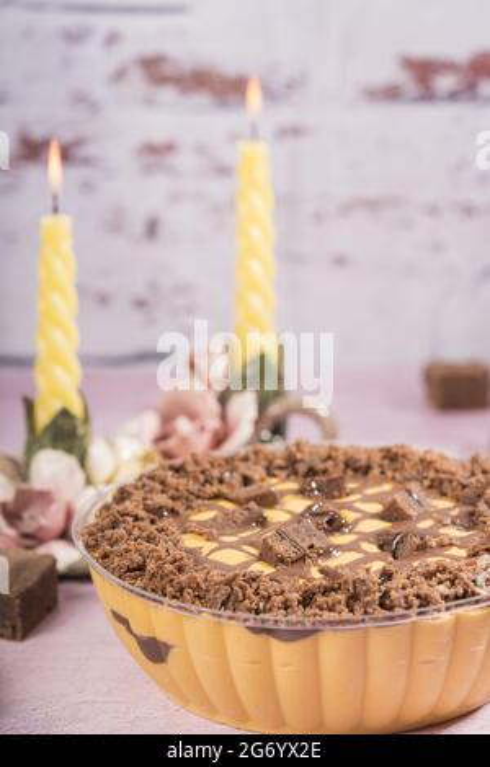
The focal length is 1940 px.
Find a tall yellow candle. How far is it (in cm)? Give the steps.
Location: (57, 310)
Edge pixels: (54, 141), (54, 415)
Span in the image = 415 − 141 = 274 px
Physical span ≈ 15.0 cm
Depth = focal length × physical span ÷ span in the image = 1940 × 15.0 ÷ 274 = 106.2 cm
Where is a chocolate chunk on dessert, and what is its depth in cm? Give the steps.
Location: (410, 544)
Edge pixels: (378, 544), (451, 540)
Span in the image = √((451 − 378)² + (544 − 540)²) = 73 px
Physical span ≈ 3.3 cm
Depth = focal length × physical span ÷ span in the image = 1940 × 3.3 ÷ 73 = 87.7 cm
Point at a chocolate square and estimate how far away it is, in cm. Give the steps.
Location: (293, 544)
Edge pixels: (260, 552), (324, 536)
Span in the image = √((324 − 260)² + (552 − 536)²) = 66 px
Physical span ≈ 2.9 cm
Depth = focal length × physical span ÷ span in the image = 1940 × 2.9 ÷ 66 = 85.2 cm
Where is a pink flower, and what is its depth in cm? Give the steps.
Location: (188, 423)
Edge pixels: (165, 456), (213, 392)
Span in the image = √((213 − 165)² + (456 − 392)²) = 80 px
Physical span ≈ 4.5 cm
Depth = focal length × physical span ÷ span in the image = 1940 × 4.5 ÷ 80 = 109.1 cm
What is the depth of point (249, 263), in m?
1.122
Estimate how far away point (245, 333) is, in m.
1.114
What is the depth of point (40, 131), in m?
1.476
